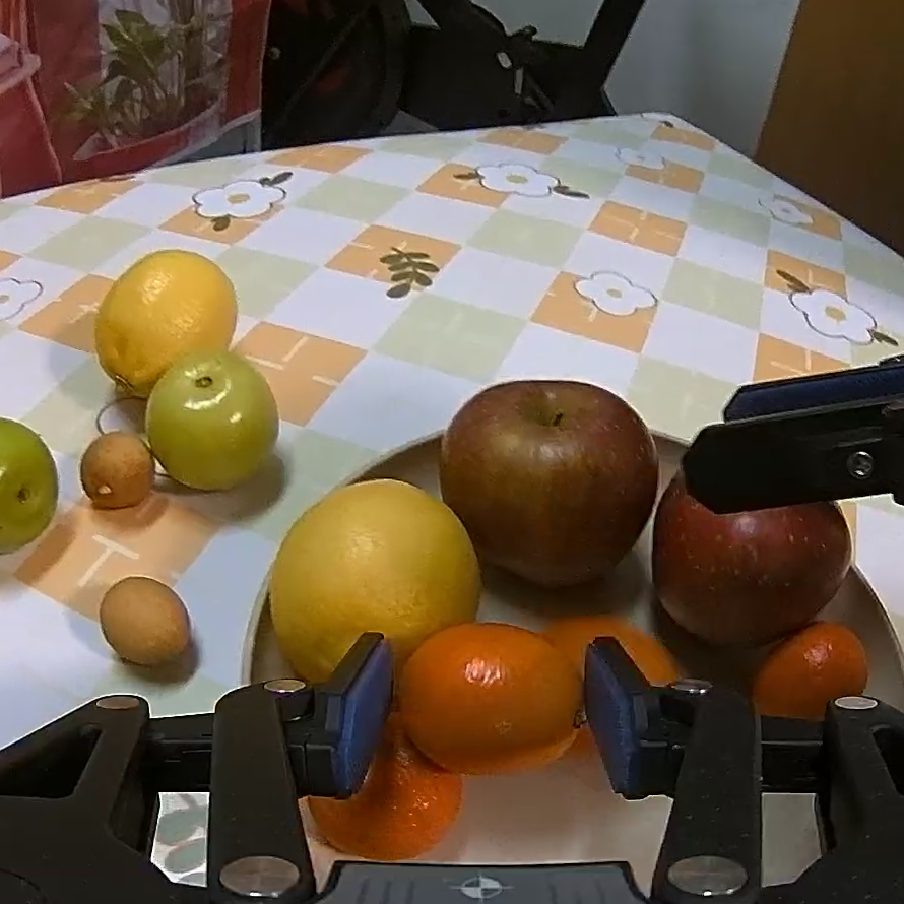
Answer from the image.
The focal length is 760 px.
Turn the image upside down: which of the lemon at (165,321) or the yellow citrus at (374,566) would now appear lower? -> the lemon
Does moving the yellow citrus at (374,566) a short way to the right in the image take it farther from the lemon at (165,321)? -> yes
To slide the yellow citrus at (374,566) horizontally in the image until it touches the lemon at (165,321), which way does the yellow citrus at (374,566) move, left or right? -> left
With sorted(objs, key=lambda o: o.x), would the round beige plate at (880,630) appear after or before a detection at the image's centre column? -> after
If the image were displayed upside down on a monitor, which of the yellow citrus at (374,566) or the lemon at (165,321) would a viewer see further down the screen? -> the lemon
